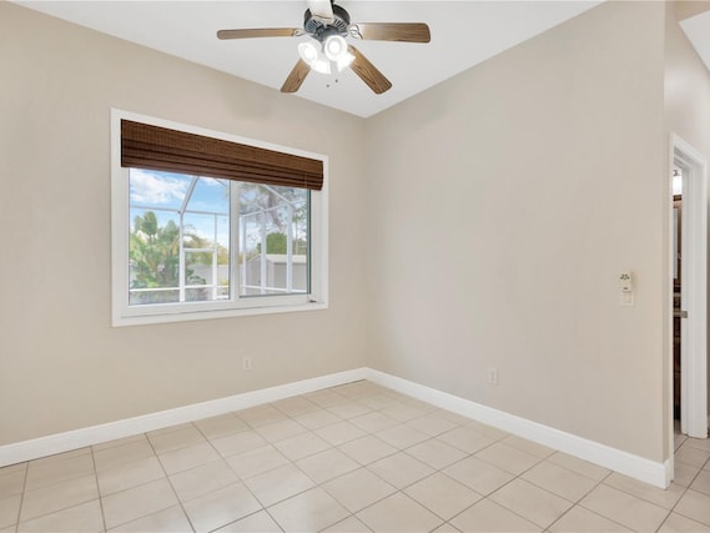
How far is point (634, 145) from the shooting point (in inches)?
87.4

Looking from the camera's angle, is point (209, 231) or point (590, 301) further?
point (209, 231)

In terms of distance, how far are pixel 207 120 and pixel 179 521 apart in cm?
280

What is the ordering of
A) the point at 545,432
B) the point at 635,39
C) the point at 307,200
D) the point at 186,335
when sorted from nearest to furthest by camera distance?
the point at 635,39, the point at 545,432, the point at 186,335, the point at 307,200

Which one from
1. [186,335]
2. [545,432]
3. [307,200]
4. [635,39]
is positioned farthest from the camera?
[307,200]

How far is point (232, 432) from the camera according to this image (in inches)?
115

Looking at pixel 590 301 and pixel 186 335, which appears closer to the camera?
pixel 590 301

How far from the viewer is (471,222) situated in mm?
3142

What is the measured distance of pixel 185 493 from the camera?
2.14m

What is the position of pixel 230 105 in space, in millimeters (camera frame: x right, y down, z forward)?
(-1069, -1384, 3329)

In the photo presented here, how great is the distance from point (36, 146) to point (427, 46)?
2.75 m

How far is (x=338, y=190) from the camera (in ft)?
13.3

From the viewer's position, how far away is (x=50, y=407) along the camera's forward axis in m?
2.58

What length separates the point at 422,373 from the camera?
141 inches

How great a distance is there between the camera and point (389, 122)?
3931 millimetres

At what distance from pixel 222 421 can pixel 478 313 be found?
88.2 inches

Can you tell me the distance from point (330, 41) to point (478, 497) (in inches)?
103

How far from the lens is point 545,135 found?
8.66 feet

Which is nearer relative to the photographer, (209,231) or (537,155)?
(537,155)

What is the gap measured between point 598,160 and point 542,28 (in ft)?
3.35

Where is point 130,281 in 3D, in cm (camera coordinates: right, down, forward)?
(-171, 11, 297)

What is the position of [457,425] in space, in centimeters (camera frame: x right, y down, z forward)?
(81, 125, 300)

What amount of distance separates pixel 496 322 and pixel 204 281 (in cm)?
249
